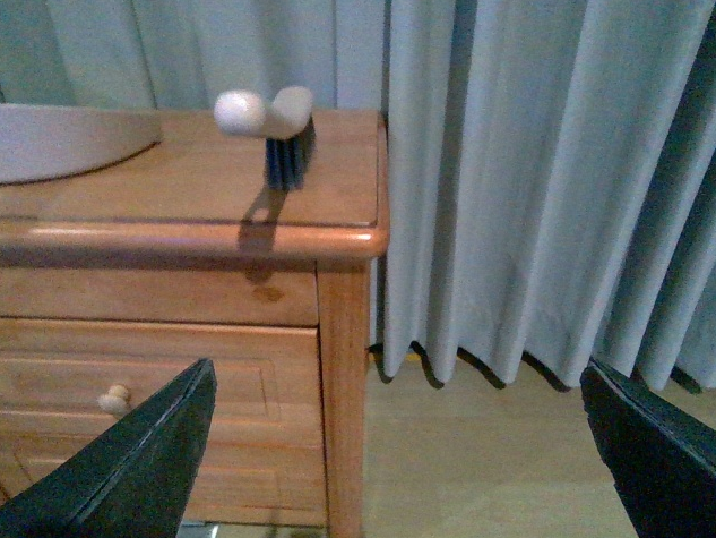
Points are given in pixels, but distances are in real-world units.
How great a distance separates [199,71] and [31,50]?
0.747 feet

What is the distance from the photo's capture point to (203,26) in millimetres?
607

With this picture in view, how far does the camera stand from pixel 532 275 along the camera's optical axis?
2.440ft

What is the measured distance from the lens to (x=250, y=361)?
39.1 cm

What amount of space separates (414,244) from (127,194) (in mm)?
472

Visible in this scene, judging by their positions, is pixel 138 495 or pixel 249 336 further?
pixel 249 336

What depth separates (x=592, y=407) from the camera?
0.10 meters

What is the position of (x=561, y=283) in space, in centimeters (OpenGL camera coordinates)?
(35.9, -2.6, -79.0)

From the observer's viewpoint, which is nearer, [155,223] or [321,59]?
[155,223]

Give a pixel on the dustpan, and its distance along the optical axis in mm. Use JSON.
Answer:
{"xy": [289, 162], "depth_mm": 385}

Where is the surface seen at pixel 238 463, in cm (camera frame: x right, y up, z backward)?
(-12.7, -20.6, -47.2)

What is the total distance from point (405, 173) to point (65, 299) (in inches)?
18.33

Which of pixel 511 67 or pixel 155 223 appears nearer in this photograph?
pixel 155 223

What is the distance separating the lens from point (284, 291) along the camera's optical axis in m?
0.35

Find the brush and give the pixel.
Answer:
(282, 133)

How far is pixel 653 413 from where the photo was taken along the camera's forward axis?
8.0 centimetres

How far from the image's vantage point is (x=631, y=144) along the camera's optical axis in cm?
63.2

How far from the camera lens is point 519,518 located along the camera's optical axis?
0.65 metres

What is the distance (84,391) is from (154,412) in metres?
0.41
